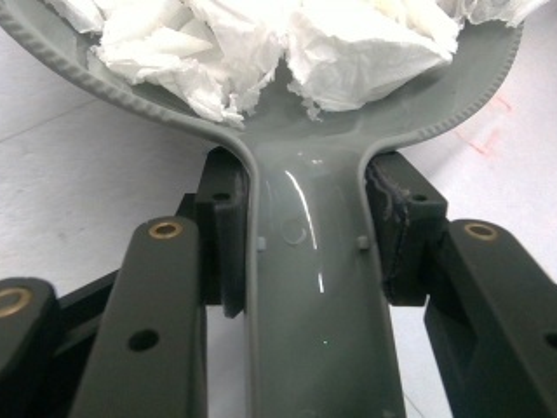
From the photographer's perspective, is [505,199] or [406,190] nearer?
[406,190]

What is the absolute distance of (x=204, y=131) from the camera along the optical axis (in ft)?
0.275

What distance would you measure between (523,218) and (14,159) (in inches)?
8.47

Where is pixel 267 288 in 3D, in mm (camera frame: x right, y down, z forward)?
(-2, 16, 77)

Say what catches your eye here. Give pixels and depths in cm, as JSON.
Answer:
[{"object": "paper scraps", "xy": [256, 44], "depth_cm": 9.2}]

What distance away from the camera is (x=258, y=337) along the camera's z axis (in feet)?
0.239

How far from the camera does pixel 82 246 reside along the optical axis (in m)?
0.126

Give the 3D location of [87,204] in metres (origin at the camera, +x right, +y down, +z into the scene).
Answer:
(-0.067, -0.002, 0.131)

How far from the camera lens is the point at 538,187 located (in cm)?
19.0

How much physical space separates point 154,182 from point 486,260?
0.373ft

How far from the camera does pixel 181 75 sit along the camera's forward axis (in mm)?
90

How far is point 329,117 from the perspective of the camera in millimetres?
108

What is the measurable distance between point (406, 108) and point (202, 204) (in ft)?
0.220

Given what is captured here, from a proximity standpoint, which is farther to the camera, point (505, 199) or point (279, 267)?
point (505, 199)

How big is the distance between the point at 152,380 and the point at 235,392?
0.288 ft

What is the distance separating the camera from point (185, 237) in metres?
0.067

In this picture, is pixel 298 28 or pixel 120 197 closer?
pixel 298 28

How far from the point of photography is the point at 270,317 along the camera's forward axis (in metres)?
0.075
